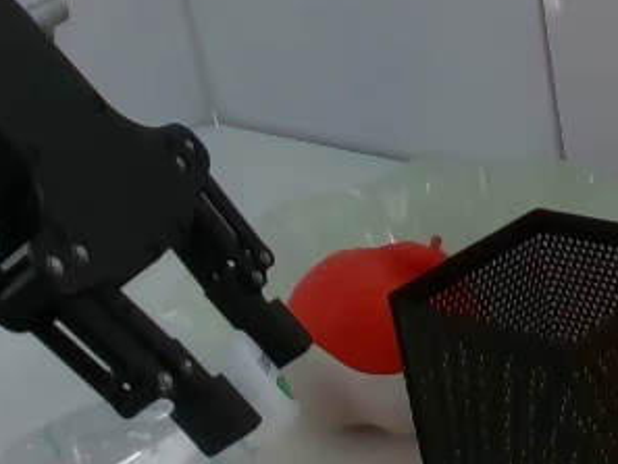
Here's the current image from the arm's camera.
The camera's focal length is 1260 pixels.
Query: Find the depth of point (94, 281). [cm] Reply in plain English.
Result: Somewhere near 32.1 centimetres.
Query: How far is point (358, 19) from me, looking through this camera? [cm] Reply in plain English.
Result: Point (358, 19) sits about 83.2 centimetres away.
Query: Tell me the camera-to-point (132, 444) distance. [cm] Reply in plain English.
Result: About 35.7 centimetres from the camera.
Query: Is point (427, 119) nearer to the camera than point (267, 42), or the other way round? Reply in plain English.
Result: The nearer one is point (427, 119).
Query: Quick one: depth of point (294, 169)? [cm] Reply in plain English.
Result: It's about 88.5 centimetres away.
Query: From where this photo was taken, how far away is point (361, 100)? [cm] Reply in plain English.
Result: Maybe 86.5 centimetres.
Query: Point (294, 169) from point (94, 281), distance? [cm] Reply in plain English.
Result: Close to 56.9 centimetres.
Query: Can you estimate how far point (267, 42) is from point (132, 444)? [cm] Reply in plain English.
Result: 61.3 centimetres
